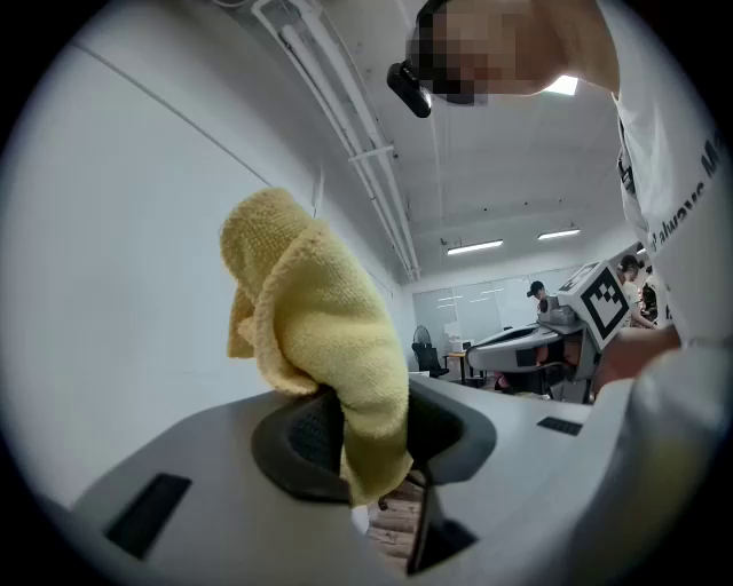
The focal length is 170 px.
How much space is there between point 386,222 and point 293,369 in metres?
2.22

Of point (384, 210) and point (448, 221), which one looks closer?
point (384, 210)

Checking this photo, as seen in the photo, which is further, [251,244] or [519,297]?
[519,297]

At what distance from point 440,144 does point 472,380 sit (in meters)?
4.47

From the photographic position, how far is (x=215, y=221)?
1.669 ft

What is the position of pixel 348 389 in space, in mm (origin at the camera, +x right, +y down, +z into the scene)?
(-8, 43, 68)

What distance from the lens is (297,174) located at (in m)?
1.03

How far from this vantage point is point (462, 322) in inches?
159.19

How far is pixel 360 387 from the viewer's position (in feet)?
0.22

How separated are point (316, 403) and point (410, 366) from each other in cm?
447.6

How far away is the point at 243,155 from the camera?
601mm

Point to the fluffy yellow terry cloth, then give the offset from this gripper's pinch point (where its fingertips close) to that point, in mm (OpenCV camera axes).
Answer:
[308, 332], offset (-31, -36, -43)

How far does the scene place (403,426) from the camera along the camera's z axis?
73 mm

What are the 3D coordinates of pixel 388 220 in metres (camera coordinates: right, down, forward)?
(0.276, -0.857, 2.023)

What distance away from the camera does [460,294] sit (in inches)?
164.69

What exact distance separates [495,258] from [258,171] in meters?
5.12

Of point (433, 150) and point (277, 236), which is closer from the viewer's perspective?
point (277, 236)

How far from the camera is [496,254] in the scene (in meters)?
3.92
